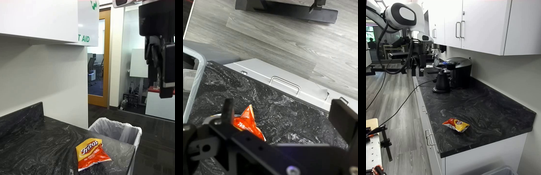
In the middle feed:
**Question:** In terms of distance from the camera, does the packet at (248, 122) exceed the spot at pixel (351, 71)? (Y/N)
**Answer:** N.

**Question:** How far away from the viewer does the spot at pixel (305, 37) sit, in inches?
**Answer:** 51.1 inches.

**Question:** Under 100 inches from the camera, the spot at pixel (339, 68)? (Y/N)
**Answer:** Y.

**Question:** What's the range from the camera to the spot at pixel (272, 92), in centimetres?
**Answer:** 50.5 centimetres.

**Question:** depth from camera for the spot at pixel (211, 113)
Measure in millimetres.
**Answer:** 535 millimetres.

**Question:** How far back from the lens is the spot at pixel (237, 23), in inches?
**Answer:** 52.1 inches.

